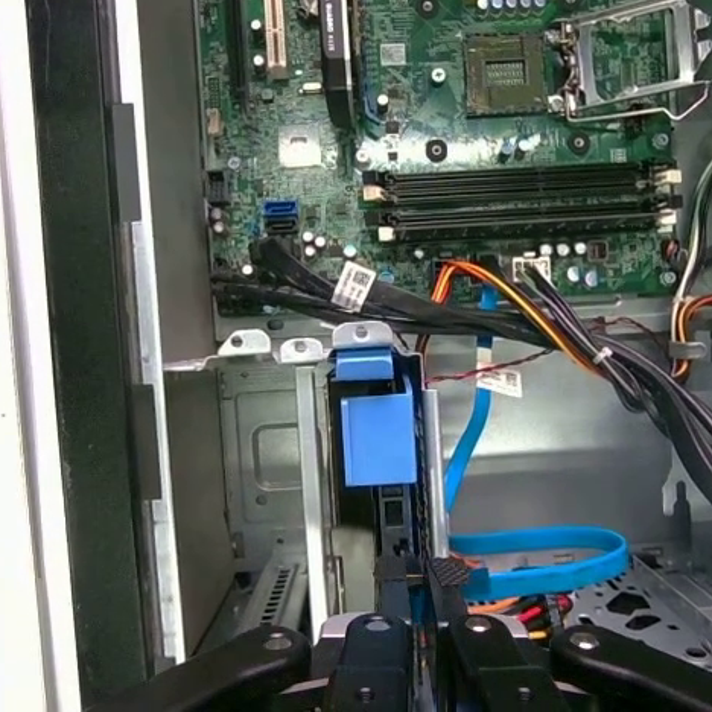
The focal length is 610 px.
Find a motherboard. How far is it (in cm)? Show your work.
Position in the image: (387, 127)
Opposite edges: (204, 139), (671, 139)
Size in the image = 671 - 204 = 467 px
True size ≈ 24.4 cm
Depth = focal length * true size / size in the image = 610 * 24.4 / 467 = 31.9 cm
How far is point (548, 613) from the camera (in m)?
0.189
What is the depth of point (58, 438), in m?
0.159
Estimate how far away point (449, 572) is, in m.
0.152
